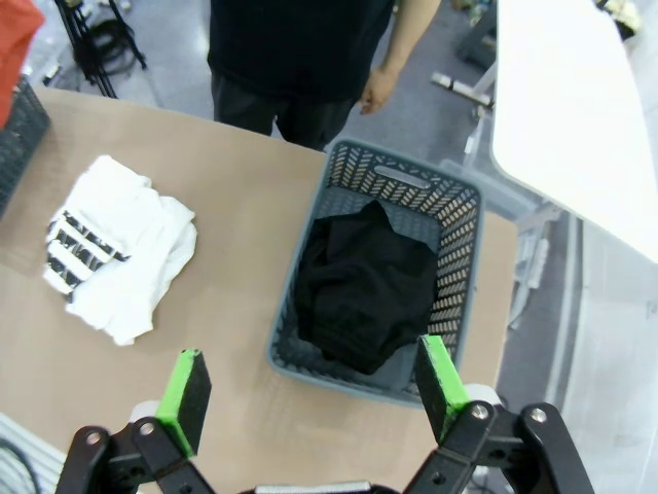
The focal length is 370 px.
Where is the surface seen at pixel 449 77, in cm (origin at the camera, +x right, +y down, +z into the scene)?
(65.9, -97.5, 180.6)

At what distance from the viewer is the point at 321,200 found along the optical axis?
0.569 meters

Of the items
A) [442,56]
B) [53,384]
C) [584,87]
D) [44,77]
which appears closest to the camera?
[53,384]

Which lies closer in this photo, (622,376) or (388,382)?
(388,382)

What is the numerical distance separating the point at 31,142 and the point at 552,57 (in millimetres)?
1251

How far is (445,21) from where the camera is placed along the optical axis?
195.6 cm

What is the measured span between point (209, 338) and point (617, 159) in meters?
1.019

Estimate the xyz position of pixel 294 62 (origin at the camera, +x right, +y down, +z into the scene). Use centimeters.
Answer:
(-6.4, -36.3, 63.2)

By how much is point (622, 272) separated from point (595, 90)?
3.053 ft

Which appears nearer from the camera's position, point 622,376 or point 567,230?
point 622,376

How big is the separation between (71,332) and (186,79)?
1.513 metres

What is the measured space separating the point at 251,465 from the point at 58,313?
37.3 cm

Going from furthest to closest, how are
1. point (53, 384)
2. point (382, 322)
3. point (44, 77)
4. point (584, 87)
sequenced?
point (44, 77), point (584, 87), point (53, 384), point (382, 322)

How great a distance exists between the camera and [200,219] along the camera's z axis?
53.9cm

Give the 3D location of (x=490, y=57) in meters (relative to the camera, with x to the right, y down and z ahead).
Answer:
(0.928, -1.143, 1.790)

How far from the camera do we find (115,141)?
55.1cm

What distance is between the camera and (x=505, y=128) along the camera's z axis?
0.682 m

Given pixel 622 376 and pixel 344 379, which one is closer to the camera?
pixel 344 379

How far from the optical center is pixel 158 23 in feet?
5.477

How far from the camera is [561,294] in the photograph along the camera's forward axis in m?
1.580

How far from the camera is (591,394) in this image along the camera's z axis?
4.121ft

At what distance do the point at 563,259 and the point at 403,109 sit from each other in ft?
3.620

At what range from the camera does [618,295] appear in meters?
1.300
